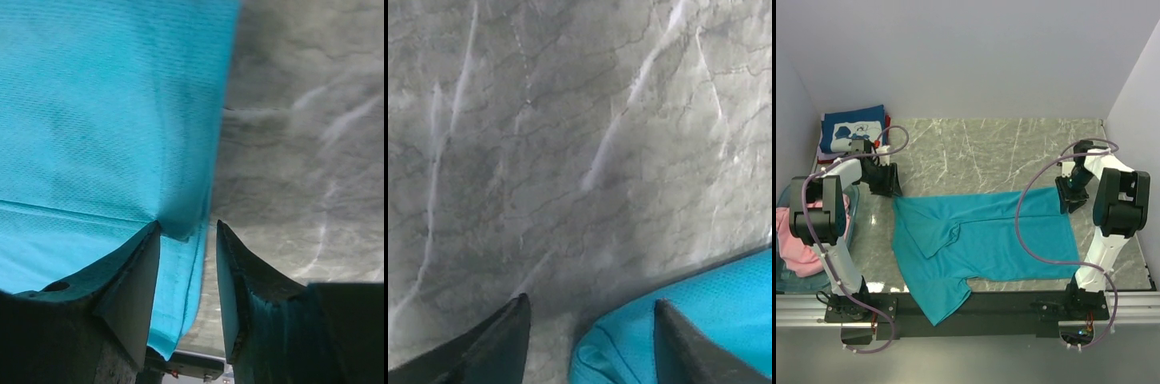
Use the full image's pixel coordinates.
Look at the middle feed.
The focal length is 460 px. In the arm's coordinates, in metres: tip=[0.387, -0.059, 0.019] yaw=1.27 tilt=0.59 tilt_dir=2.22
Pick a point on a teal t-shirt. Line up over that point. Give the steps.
Teal t-shirt: pixel (616, 357)
Where the gripper would land: (579, 293)
Error right in the image ≈ 0.011 m
Error up in the image ≈ -0.025 m
Image right, in the arm's axes = (cos(yaw), sin(yaw)) = (cos(1.27), sin(1.27)) = (0.296, 0.955)
Image up, in the arm's axes = (-sin(yaw), cos(yaw)) = (-0.955, 0.296)
Move = error right · image right + error up · image up = 0.011 · (0.296, 0.955) + (-0.025) · (-0.955, 0.296) = (0.027, 0.003) m
Goal = tip + move = (0.387, -0.059) + (0.027, 0.003) = (0.414, -0.056) m
Distance to move = √(0.027² + 0.003²) = 0.027 m
Already lined up (within 0.02 m)? 0.027 ≥ 0.02, so no
